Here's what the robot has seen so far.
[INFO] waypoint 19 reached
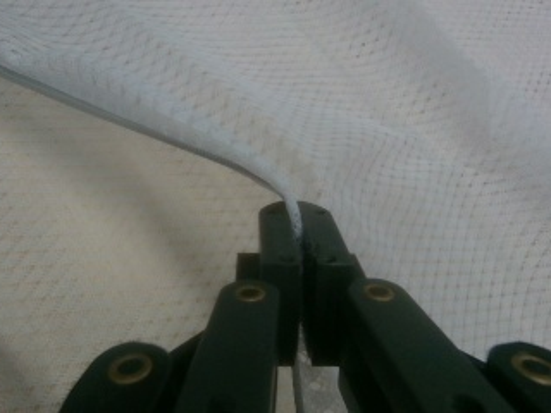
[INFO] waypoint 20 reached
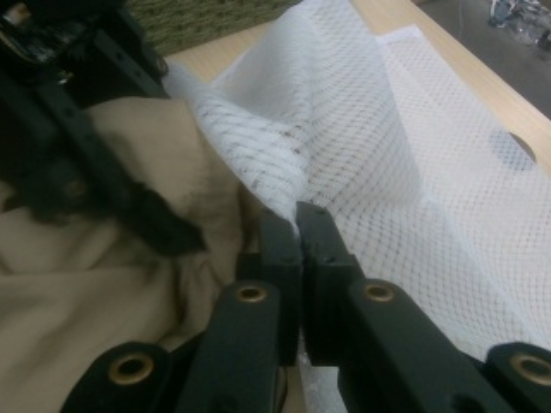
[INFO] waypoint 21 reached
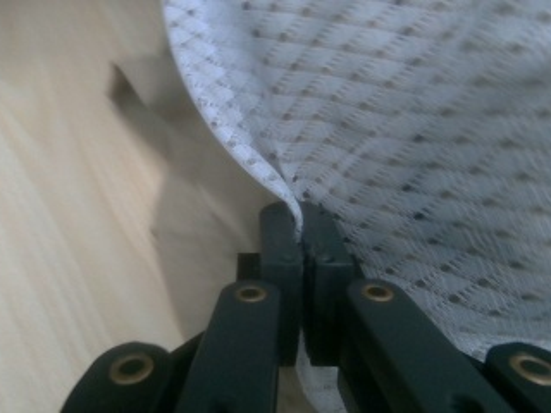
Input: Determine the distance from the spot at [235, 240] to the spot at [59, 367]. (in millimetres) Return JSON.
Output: {"result_mm": 77}
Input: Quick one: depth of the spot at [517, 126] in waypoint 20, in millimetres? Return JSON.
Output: {"result_mm": 375}
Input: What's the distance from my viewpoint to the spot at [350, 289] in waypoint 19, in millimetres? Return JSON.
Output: {"result_mm": 72}
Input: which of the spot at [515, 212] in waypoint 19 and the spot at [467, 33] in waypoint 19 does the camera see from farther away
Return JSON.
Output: {"result": "spot at [467, 33] in waypoint 19"}
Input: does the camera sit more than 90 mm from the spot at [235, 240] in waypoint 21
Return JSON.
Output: {"result": true}
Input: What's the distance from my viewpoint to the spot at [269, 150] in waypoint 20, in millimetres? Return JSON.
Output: {"result_mm": 112}
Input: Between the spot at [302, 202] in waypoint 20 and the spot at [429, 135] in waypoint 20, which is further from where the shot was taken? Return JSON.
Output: {"result": "spot at [429, 135] in waypoint 20"}
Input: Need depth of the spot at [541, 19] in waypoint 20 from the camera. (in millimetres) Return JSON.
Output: {"result_mm": 797}
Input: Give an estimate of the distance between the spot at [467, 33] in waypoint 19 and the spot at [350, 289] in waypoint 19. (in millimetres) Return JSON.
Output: {"result_mm": 228}
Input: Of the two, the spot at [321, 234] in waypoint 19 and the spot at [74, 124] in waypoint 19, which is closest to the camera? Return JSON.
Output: {"result": "spot at [321, 234] in waypoint 19"}
